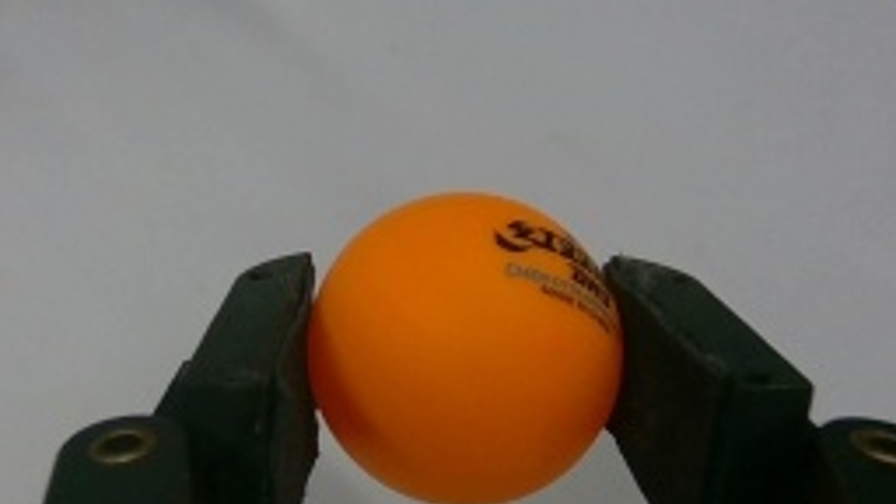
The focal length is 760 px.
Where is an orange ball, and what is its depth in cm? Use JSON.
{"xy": [463, 337], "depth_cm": 7.5}
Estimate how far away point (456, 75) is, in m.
0.226
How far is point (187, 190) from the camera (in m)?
0.201
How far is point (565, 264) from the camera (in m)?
0.082
